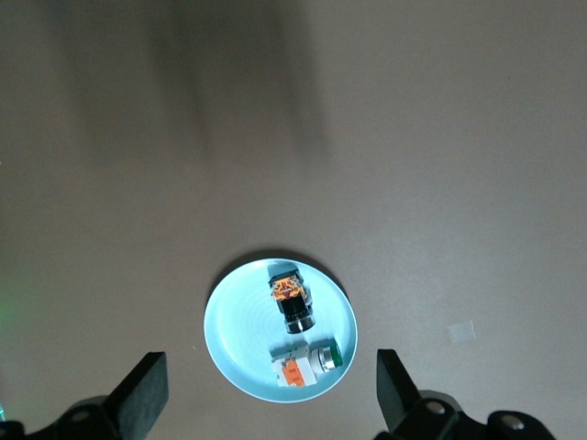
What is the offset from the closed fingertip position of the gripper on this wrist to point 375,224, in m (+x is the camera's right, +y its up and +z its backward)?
(0.099, 0.062, -0.236)

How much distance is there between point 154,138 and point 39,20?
0.184 metres

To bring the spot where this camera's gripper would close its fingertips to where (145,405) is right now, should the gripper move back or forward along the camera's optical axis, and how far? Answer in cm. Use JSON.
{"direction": "back", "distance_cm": 3.7}

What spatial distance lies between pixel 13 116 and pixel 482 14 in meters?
0.540

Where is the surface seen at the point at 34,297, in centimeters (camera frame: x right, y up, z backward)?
(-35.2, -9.9, -47.2)

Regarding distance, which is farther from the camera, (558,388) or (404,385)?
(558,388)

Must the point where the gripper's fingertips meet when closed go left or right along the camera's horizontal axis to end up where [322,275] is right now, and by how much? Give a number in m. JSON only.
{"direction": "right", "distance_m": 0.040}

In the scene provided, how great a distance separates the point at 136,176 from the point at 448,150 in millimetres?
357

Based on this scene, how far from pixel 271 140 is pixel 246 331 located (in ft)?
0.763

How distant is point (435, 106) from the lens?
37.0cm

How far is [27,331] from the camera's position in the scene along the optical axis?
48.4 centimetres

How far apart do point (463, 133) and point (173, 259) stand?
0.361 metres

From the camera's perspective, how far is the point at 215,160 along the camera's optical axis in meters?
0.408

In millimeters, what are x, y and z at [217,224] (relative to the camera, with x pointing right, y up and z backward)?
(-93, 0, -422)

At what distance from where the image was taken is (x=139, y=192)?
42.6 centimetres

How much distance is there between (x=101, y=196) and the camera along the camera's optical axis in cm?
43.3

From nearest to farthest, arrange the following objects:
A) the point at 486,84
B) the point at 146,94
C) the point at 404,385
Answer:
the point at 404,385 < the point at 486,84 < the point at 146,94

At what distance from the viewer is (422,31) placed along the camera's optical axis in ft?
1.175

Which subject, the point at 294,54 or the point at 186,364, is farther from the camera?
the point at 186,364

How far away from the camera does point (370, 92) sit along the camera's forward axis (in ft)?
1.229

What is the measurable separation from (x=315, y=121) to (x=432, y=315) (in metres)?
0.259

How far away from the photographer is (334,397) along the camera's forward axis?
44.7 centimetres

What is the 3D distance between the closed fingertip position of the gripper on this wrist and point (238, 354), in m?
0.307

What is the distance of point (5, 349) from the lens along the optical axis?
49.4cm

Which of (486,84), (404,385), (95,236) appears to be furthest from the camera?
(95,236)

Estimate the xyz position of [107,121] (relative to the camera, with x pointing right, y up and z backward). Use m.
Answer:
(-0.222, 0.121, -0.415)

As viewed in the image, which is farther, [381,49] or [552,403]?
[552,403]
